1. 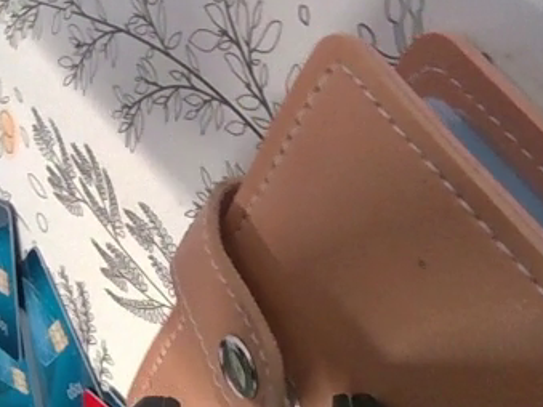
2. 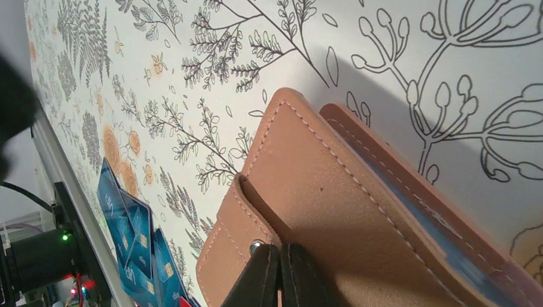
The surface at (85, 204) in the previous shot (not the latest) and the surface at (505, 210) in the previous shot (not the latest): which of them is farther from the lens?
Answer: the surface at (85, 204) in the previous shot (not the latest)
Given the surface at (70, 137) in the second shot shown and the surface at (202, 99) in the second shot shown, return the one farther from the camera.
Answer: the surface at (70, 137) in the second shot shown
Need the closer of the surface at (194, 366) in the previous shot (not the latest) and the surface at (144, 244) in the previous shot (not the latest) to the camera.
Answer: the surface at (194, 366) in the previous shot (not the latest)
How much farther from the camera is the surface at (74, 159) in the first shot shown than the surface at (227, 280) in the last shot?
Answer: 59 millimeters
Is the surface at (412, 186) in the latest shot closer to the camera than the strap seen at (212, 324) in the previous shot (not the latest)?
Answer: yes
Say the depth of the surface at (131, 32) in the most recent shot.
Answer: approximately 196 millimeters
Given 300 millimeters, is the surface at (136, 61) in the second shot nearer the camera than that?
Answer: yes
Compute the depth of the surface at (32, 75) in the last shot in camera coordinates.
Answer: approximately 499 millimeters
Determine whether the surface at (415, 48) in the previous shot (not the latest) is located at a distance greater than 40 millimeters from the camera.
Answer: yes
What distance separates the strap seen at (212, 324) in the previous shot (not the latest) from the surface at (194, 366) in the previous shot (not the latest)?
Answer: approximately 15 millimeters
